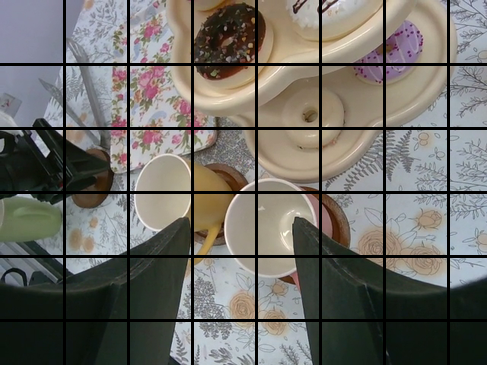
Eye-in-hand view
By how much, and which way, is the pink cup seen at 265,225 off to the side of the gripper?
right 1 inch
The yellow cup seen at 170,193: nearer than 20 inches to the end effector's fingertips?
yes
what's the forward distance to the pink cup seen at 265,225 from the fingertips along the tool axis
3 inches
